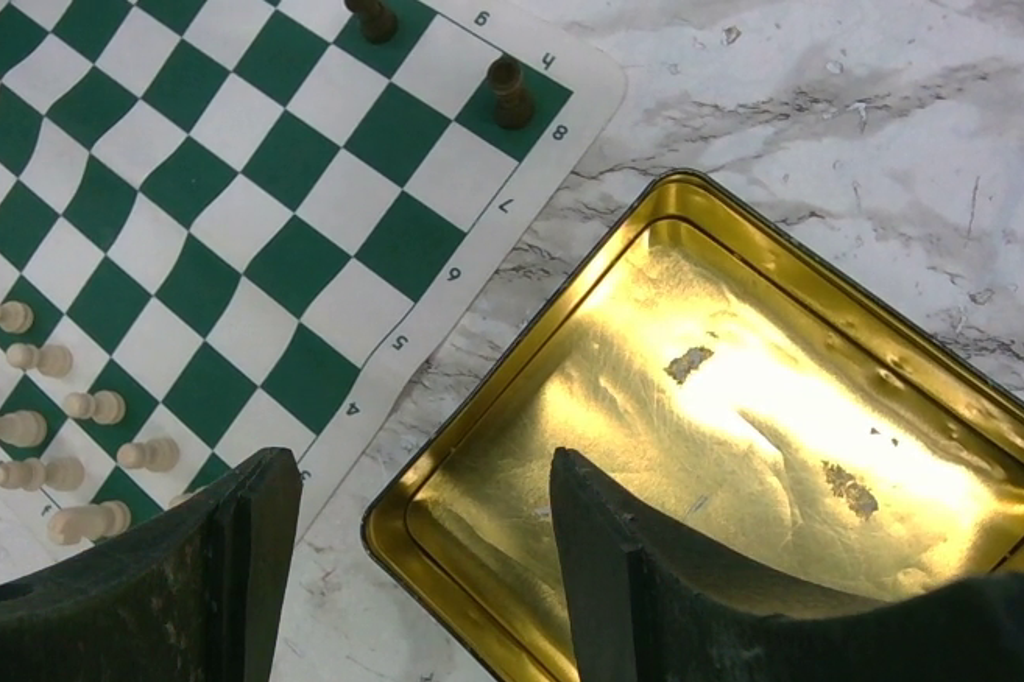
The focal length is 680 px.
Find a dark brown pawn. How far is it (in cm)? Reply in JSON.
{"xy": [507, 70], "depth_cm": 26.0}
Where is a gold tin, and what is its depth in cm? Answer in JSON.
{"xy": [773, 408], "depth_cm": 25.1}
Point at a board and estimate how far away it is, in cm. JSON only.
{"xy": [236, 182], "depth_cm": 32.0}
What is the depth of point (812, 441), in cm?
24.6
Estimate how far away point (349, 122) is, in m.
0.31
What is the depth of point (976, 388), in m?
0.20
